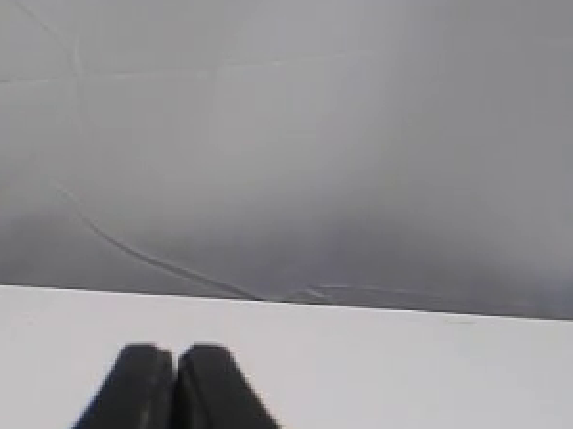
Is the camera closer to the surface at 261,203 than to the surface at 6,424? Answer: No
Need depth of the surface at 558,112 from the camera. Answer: 78 cm
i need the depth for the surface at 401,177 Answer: 80 cm
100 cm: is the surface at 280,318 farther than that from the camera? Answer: No
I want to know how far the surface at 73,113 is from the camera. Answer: 80 cm
